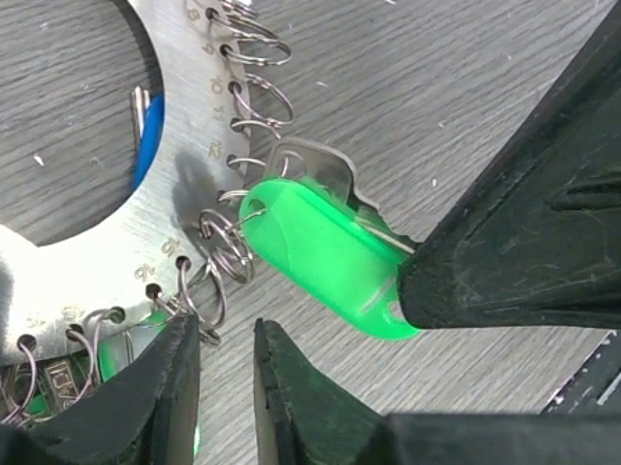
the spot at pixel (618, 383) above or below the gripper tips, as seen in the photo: Below
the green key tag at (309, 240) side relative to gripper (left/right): Right
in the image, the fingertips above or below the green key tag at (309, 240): Below
